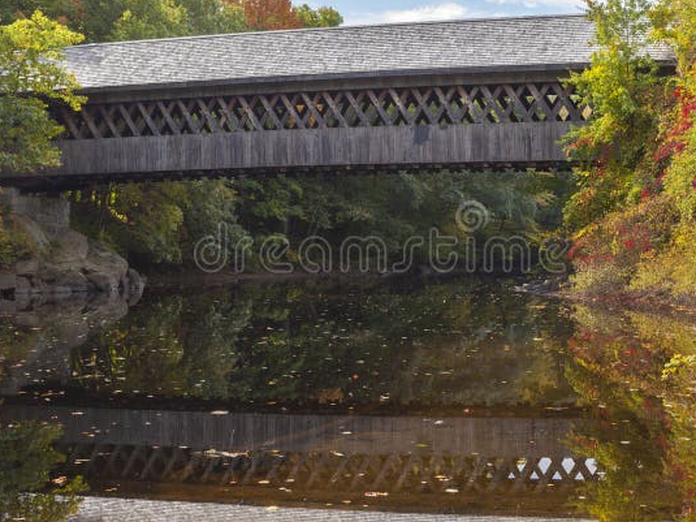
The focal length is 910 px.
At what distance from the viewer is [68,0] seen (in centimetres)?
3584

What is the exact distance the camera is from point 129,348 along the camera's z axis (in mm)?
12065

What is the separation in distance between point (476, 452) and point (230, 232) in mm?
24971

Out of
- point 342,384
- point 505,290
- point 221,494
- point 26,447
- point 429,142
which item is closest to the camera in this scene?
point 221,494

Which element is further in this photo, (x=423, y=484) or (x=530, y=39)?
(x=530, y=39)

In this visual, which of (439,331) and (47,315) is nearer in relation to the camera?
(439,331)

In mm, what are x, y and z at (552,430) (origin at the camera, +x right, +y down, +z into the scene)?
(1539, 1273, 6822)

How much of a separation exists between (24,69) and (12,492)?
698 inches

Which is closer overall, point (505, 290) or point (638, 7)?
point (638, 7)

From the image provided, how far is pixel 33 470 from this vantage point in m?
5.87

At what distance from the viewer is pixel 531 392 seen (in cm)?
845

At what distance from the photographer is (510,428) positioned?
7004mm

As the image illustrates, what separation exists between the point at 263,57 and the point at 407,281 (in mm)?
11017

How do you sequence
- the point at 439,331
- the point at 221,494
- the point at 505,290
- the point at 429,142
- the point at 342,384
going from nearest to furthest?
the point at 221,494, the point at 342,384, the point at 439,331, the point at 429,142, the point at 505,290

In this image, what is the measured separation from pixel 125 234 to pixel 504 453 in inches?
933

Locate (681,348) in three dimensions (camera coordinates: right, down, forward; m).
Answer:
(3.89, 1.02, 10.50)

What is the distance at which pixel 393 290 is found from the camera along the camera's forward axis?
2547 cm

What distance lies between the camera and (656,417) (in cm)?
689

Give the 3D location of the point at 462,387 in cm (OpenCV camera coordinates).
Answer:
(113, 124, 896)

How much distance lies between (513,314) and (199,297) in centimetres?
899

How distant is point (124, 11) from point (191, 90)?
17.2m

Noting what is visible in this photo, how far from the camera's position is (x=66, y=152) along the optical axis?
2310 centimetres

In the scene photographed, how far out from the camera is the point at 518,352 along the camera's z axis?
1125 centimetres
